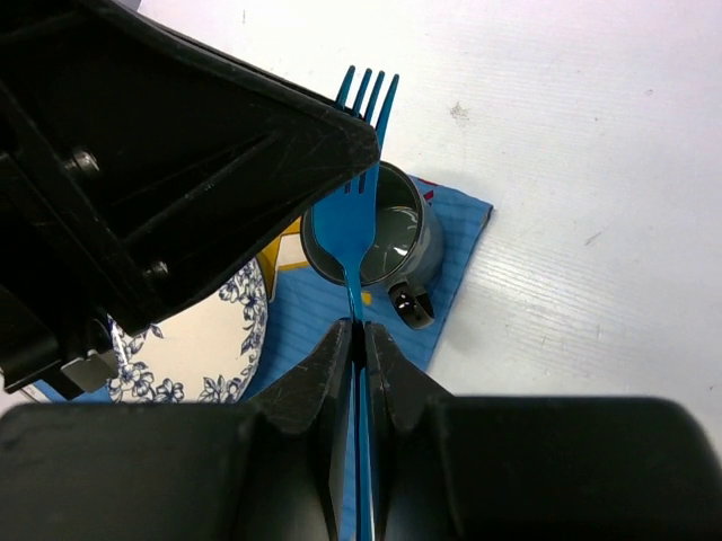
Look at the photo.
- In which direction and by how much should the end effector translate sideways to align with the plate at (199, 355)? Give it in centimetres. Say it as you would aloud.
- left by fifteen centimetres
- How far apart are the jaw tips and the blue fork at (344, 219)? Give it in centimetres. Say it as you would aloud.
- four centimetres
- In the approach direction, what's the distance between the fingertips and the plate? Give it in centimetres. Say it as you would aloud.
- thirteen centimetres
